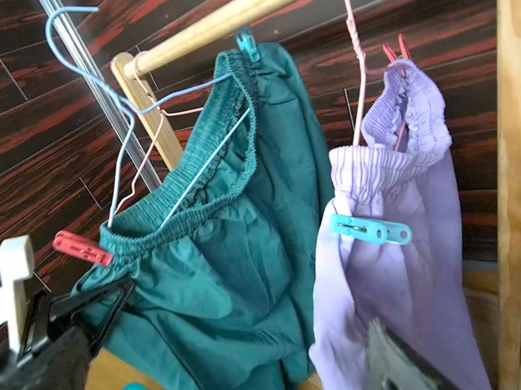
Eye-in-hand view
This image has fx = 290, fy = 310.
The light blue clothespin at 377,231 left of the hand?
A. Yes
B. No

B

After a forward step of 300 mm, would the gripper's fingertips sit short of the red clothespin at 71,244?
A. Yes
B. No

B

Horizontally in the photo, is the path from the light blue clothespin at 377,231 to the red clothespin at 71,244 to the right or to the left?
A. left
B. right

A

